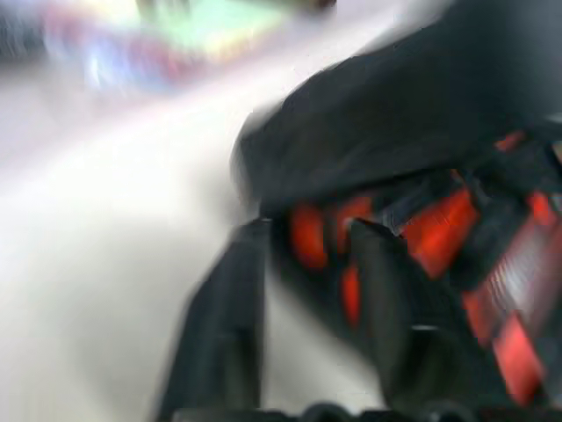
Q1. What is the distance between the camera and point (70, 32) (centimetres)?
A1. Roughly 30.4 centimetres from the viewpoint.

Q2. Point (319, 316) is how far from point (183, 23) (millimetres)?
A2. roughly 342 millimetres

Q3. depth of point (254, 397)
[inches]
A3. About 2.9 inches.

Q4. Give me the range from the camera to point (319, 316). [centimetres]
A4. About 15.6 centimetres.

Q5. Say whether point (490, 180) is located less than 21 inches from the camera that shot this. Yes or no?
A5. yes

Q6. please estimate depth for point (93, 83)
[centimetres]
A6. 27.7 centimetres from the camera.

